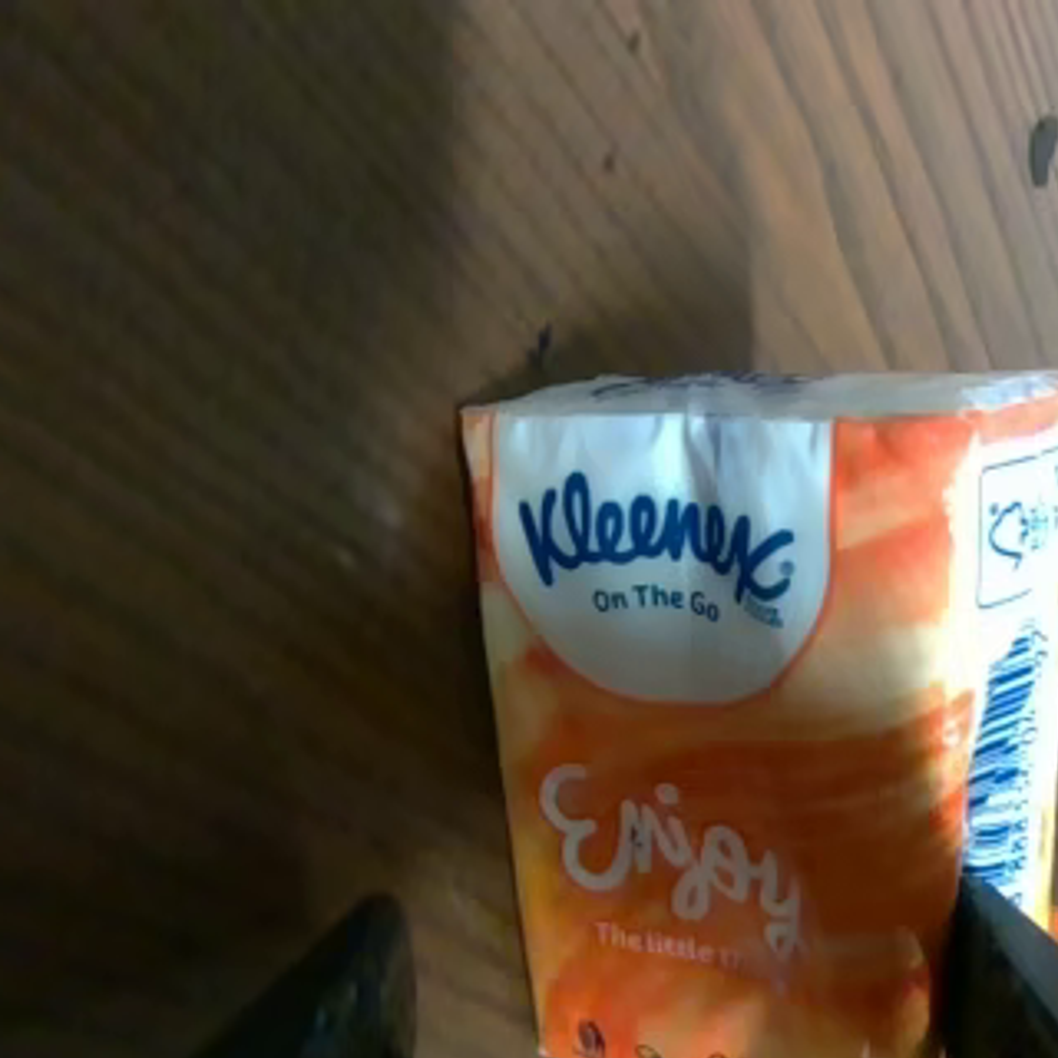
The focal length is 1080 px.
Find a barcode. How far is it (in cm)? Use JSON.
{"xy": [1006, 755], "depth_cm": 8.8}
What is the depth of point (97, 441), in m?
0.081
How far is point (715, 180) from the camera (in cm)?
13.3
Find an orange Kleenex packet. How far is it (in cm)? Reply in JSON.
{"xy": [772, 543], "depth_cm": 8.0}
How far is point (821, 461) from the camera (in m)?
0.076
